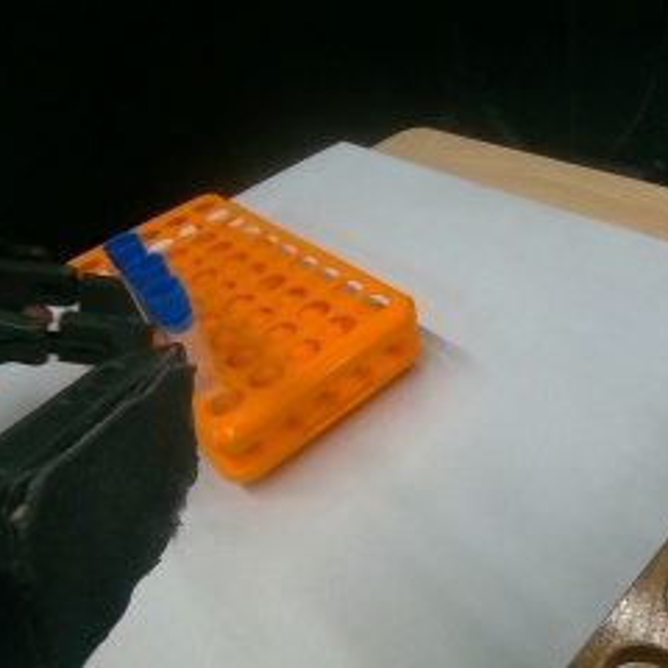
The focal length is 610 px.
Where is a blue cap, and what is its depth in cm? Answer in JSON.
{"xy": [165, 299], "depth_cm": 23.1}
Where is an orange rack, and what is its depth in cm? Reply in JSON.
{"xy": [310, 327], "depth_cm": 31.3}
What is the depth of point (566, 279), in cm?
38.6
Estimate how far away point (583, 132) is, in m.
1.540
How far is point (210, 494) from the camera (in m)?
0.301
